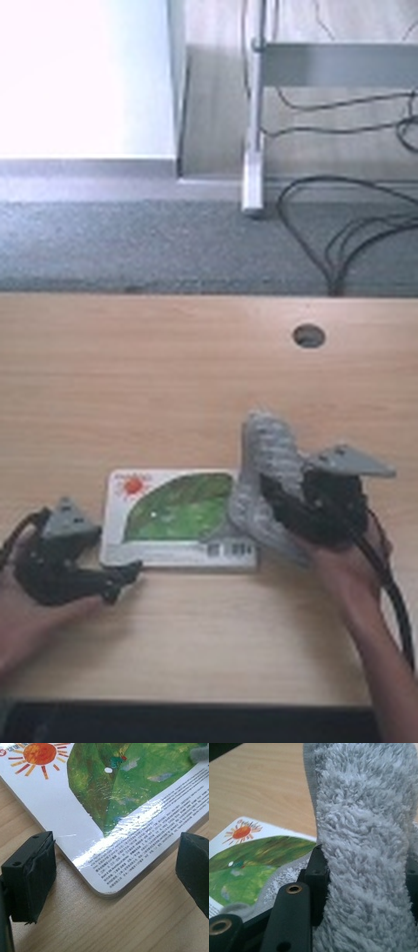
Input: Tell me how far into the scene the grey fluffy cloth at (365, 843) sits, measured from the camera. Use cm. Format: JSON
Output: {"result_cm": 7.1}
Input: What's the distance between the spot at pixel (336, 902) and the spot at pixel (354, 880)? Use cm. Format: JSON
Output: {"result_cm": 1.1}
Input: Judging from the image, how far is the spot at pixel (216, 789) from the grey fluffy cloth at (365, 843)? Use cm. Format: JSON
Output: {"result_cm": 37.8}
Input: how far between the spot at pixel (259, 921) and the spot at pixel (327, 874)
Use cm. Format: JSON
Output: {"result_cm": 2.9}
